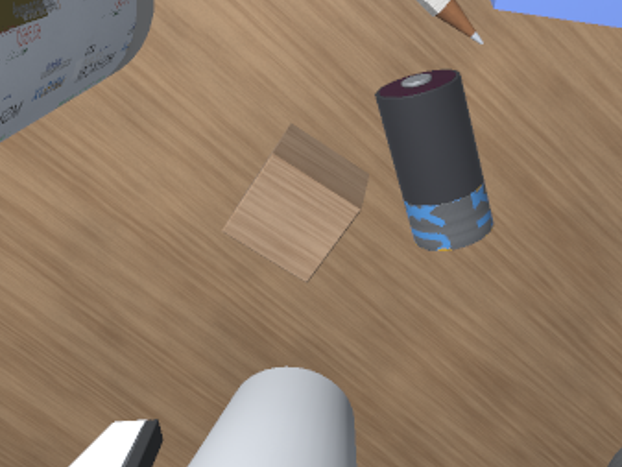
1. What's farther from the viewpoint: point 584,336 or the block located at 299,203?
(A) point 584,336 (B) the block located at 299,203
(A)
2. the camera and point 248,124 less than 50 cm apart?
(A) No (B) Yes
(B)
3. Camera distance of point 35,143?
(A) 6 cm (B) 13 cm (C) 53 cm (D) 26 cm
(D)
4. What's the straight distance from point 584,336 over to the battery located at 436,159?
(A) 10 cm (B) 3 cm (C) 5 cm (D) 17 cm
(A)
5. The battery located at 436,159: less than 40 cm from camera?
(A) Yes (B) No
(A)
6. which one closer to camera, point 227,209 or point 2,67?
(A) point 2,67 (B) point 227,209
(A)
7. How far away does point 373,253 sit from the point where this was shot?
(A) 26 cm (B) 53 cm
(A)
